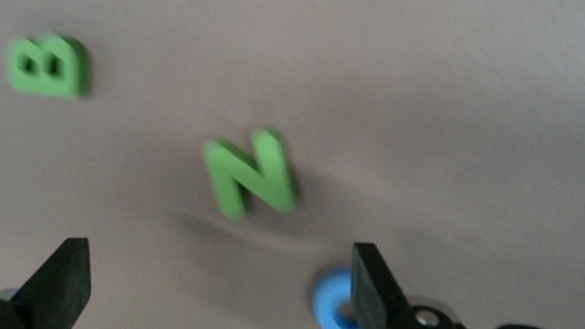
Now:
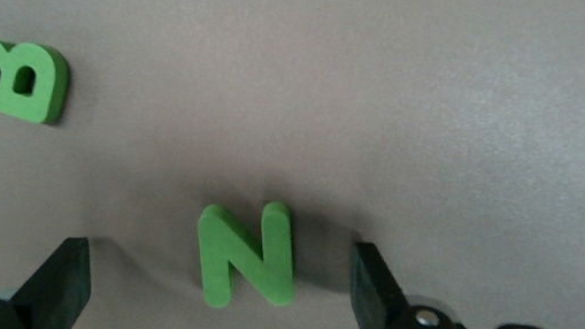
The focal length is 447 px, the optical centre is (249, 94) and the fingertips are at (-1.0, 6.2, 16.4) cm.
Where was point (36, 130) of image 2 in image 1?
[69, 105]
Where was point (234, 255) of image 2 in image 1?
[239, 174]
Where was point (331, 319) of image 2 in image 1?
[335, 220]
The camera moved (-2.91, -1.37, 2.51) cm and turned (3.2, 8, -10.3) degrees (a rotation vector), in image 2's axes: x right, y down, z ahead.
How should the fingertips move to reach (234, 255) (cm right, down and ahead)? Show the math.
In image 1: (239, 174)
Lens distortion: small
Corrected for the turn = (239, 174) rotated by (-3.2, -8, 10.3) degrees = (159, 193)
Parallax in x = 159 − 234 = -75 px
Pixels from centre = 159 − 249 = -90 px
Depth = (focal length × move right − pixels from centre × move ahead) / parallax = (447 × (-2.91) − (-90) × 2.51) / (-75) = (-1300.77 − (-225.9)) / (-75) = -1074.87 / (-75) = 14.3 cm
Right of the camera = (x − centre x) × depth / focal length = (234 − 249) × 14.3 / 447 = -0.5 cm
Down from the camera = (y − centre y) × depth / focal length = (255 − 94) × 14.3 / 447 = 5.2 cm
From the fingertips = (right, down, depth) − fingertips = (-0.5, 5.2, 14.3) − (-1.0, 6.2, 16.4) = (0.5, -1.0, -2.1) cm
Is that point where the fingertips would close? maybe
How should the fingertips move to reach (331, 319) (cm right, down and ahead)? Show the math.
In image 1: (335, 220)
Lens distortion: small
Corrected for the turn = (335, 220) rotated by (-3.2, -8, 10.3) degrees = (247, 253)
Parallax in x = 247 − 331 = -84 px
Pixels from centre = 247 − 249 = -2 px
Depth = (focal length × move right − pixels from centre × move ahead) / parallax = (447 × (-2.91) − (-2) × 2.51) / (-84) = (-1300.77 − (-5.02)) / (-84) = -1295.75 / (-84) = 15.4 cm
Right of the camera = (x − centre x) × depth / focal length = (331 − 249) × 15.4 / 447 = 2.8 cm
Down from the camera = (y − centre y) × depth / focal length = (319 − 94) × 15.4 / 447 = 7.8 cm
From the fingertips = (right, down, depth) − fingertips = (2.8, 7.8, 15.4) − (-1.0, 6.2, 16.4) = (3.8, 1.6, -1.0) cm
Is that point where the fingertips would close? maybe
